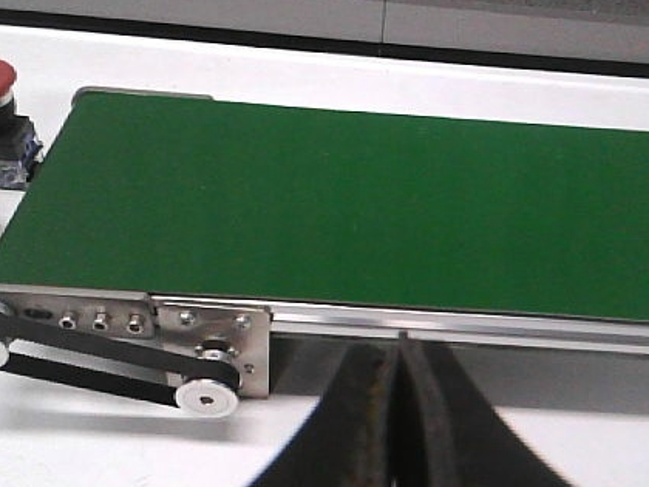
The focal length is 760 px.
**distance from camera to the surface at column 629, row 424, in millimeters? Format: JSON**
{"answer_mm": 380}

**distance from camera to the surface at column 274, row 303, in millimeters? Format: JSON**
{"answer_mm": 344}

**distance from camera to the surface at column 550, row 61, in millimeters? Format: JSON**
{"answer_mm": 616}

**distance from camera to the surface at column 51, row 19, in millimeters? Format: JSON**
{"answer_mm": 635}

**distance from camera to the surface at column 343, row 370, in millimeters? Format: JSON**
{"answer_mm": 108}

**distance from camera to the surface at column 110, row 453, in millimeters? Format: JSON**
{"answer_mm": 367}

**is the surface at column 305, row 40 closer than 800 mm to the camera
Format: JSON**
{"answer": true}

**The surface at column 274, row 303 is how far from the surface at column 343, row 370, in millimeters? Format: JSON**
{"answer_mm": 238}

